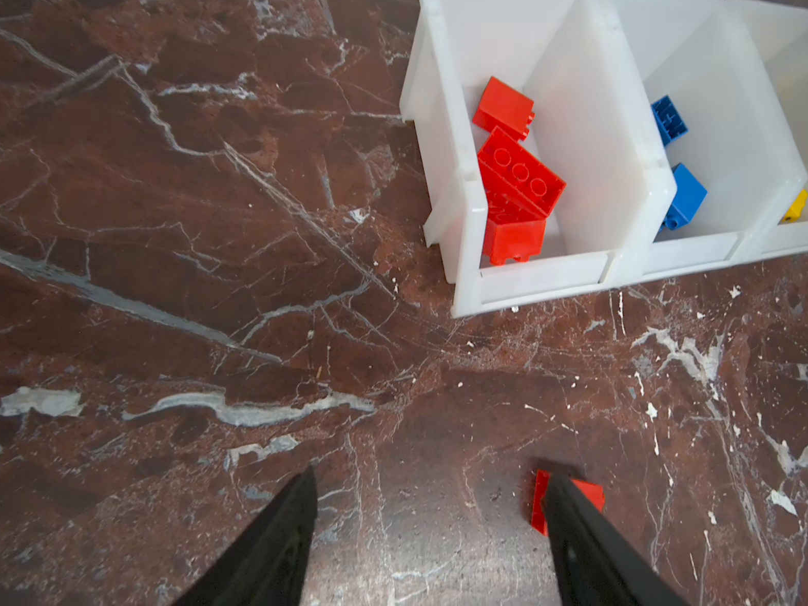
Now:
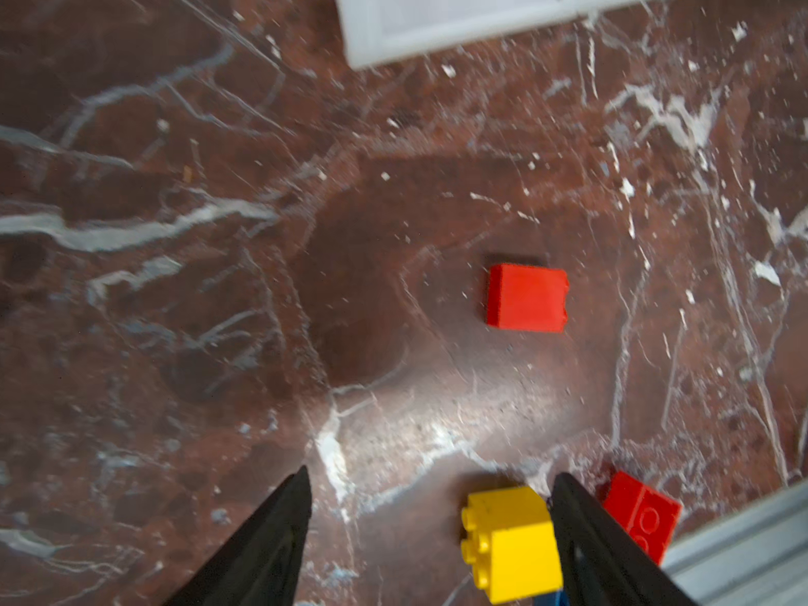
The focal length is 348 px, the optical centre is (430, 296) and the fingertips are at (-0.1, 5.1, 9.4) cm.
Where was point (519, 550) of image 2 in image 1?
out of view
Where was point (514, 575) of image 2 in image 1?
out of view
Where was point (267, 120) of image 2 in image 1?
[382, 336]
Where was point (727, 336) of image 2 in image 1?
[751, 564]
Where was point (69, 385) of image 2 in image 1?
[189, 540]
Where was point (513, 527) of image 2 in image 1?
out of view
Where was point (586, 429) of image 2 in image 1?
out of view
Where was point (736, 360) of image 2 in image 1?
[763, 591]
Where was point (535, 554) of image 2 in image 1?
out of view
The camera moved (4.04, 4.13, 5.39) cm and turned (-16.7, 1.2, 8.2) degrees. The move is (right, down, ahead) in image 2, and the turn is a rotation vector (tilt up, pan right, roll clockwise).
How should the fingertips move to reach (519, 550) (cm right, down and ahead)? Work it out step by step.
In image 1: out of view, so can't triangulate
Depth ≈ 16.5 cm
Right of the camera ≈ 4.3 cm
Down from the camera ≈ 11.3 cm
From the fingertips = (right, down, depth) − fingertips = (4.3, 11.3, 16.5) − (-0.1, 5.1, 9.4) = (4.4, 6.2, 7.1) cm
If I closed now, would that point be between the fingertips? no
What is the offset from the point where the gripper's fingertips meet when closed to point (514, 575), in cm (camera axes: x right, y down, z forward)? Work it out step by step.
In image 1: out of view, so can't triangulate
Depth ≈ 16.4 cm
Right of the camera ≈ 4.0 cm
Down from the camera ≈ 12.4 cm
From the fingertips = (right, down, depth) − fingertips = (4.0, 12.4, 16.4) − (-0.1, 5.1, 9.4) = (4.1, 7.3, 7.0) cm
If I closed now, would that point be between the fingertips? no
